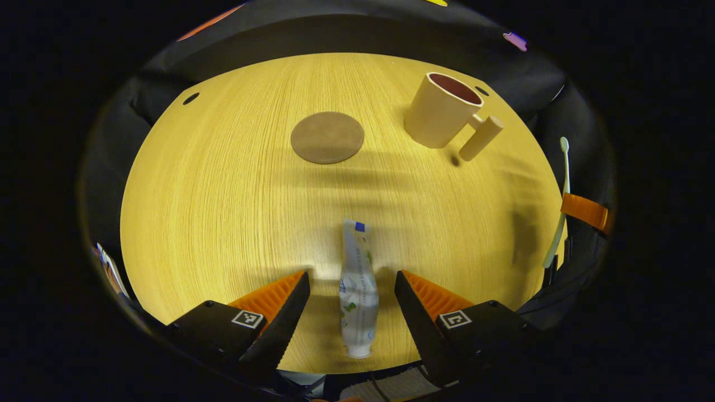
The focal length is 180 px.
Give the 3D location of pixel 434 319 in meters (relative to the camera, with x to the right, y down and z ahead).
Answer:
(0.040, 0.066, 0.067)

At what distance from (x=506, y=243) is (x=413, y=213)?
139mm

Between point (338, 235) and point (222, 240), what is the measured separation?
0.115 meters

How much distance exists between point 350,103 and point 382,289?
233 millimetres

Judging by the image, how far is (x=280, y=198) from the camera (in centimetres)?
15.0

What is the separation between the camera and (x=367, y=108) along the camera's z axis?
189mm

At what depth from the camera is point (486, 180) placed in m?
0.174

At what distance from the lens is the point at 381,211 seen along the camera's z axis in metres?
0.154

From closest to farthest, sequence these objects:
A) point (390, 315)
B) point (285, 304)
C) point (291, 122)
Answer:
point (285, 304) → point (390, 315) → point (291, 122)

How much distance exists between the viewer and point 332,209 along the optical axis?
0.151 m

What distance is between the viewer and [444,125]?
0.457ft

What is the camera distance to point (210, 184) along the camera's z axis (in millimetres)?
147

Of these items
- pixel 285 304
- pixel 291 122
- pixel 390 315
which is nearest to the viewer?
pixel 285 304

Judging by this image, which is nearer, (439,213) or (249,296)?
(249,296)

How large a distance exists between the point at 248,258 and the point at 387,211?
134mm

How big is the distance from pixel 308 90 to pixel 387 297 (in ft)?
0.966

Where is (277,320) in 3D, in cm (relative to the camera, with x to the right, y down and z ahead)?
(-4.0, 6.7, 6.7)

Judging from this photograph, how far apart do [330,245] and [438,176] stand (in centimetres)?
13.0

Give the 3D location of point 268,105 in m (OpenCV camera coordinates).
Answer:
(-0.117, -0.152, 0.183)

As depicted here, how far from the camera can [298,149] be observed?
0.159 meters

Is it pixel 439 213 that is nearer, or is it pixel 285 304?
pixel 285 304

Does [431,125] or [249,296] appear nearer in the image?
[249,296]

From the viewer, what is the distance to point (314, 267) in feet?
0.448
